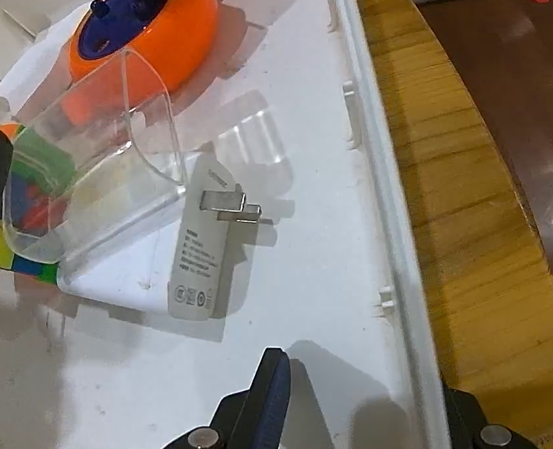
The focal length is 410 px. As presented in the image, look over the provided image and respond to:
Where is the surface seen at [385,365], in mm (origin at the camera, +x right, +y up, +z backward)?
(34, -44, -119)

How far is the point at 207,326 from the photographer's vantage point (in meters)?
0.14

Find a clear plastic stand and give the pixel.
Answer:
[125, 159]

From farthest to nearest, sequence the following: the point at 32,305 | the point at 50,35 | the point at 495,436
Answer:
the point at 50,35
the point at 32,305
the point at 495,436

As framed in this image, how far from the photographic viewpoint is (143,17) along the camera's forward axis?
152 mm

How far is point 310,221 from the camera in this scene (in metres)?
0.14

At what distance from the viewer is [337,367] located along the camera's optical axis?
124 millimetres

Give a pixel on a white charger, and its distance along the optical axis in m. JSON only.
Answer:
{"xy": [204, 251], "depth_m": 0.133}

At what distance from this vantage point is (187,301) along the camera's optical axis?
0.12 m

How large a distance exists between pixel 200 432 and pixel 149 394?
0.08m

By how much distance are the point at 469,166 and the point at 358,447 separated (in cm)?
10.4

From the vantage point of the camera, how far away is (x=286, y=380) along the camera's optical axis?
0.361 feet

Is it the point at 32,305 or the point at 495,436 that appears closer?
the point at 495,436

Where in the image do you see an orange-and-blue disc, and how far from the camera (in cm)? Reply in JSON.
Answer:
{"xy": [171, 27], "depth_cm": 14.9}

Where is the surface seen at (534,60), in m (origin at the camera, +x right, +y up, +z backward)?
(0.599, 0.417, -0.782)

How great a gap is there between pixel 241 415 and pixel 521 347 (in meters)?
0.09

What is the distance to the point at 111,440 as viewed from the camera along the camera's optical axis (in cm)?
14.4

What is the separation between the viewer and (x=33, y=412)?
0.16m

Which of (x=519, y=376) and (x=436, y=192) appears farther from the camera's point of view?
(x=436, y=192)

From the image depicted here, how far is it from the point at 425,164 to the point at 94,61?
14.4 cm
